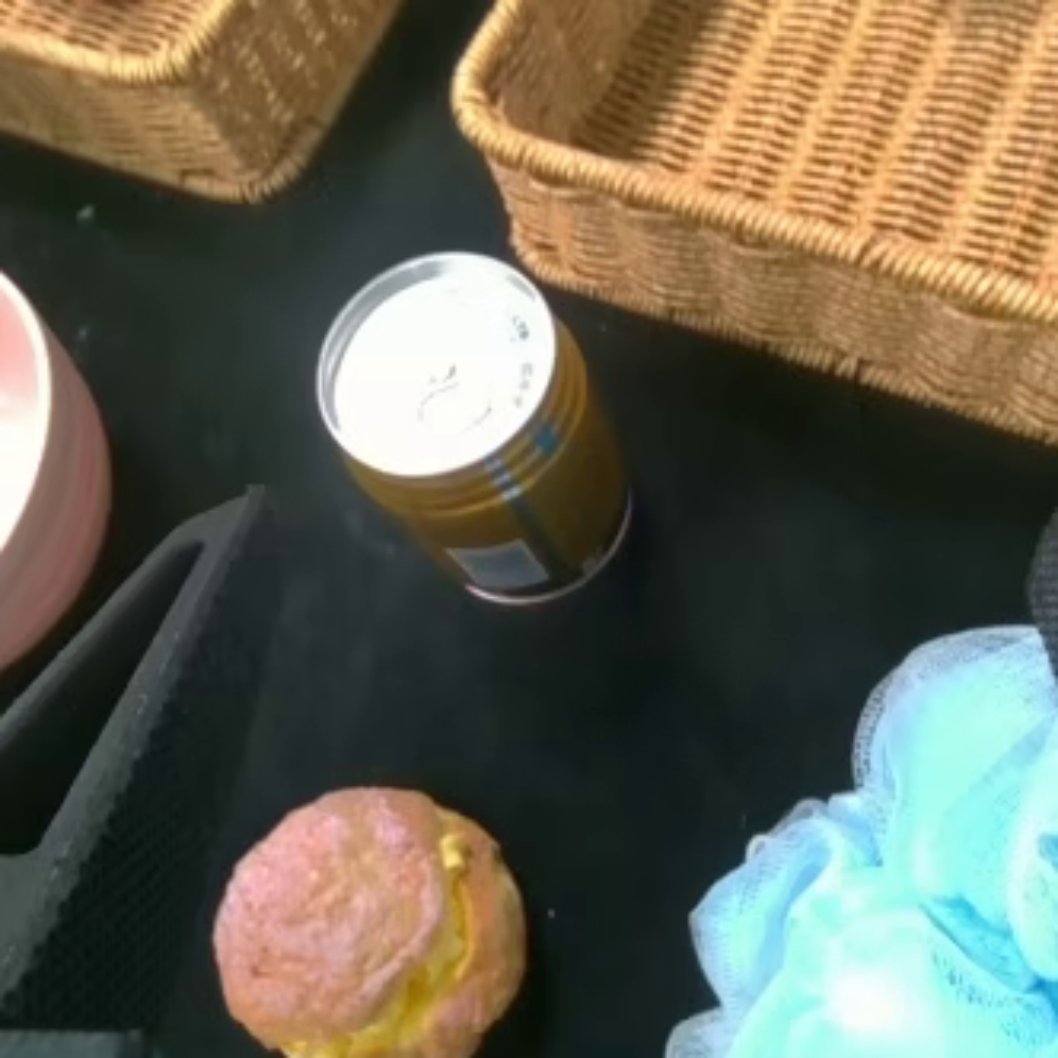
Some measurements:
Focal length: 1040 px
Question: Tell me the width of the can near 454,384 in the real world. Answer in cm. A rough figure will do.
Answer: 6 centimetres

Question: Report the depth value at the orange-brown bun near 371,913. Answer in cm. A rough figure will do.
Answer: 25 centimetres

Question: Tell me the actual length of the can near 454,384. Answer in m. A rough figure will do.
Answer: 0.10 metres

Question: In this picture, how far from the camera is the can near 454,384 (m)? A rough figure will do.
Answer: 0.25 metres

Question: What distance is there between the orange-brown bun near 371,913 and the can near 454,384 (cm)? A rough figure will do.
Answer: 13 centimetres

